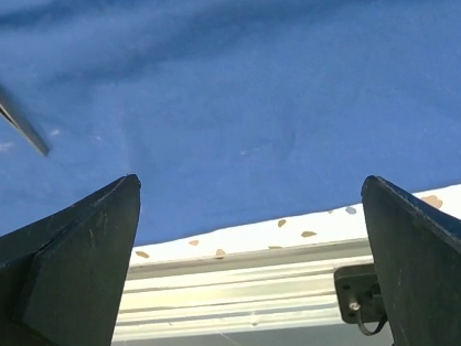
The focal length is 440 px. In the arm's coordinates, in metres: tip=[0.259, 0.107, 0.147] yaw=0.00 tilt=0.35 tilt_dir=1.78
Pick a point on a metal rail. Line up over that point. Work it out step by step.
Metal rail: pixel (224, 299)
Going straight down, the gripper lands at: (269, 54)
Error right in the image ≈ -0.039 m
Error up in the image ≈ -0.251 m
Image right, in the arm's axes = (cos(yaw), sin(yaw)) = (cos(0.00), sin(0.00)) = (1.000, 0.000)
Image up, in the arm's axes = (-sin(yaw), cos(yaw)) = (0.000, 1.000)
Move = error right × image right + error up × image up = -0.039 × (1.000, 0.000) + (-0.251) × (0.000, 1.000) = (-0.039, -0.251) m
Target = tip + move = (0.259, 0.107) + (-0.039, -0.251) = (0.220, -0.144) m
Length of the move = √((-0.039)² + (-0.251)²) = 0.254 m
Already lined up (within 0.02 m)? 0.254 ≥ 0.02, so no
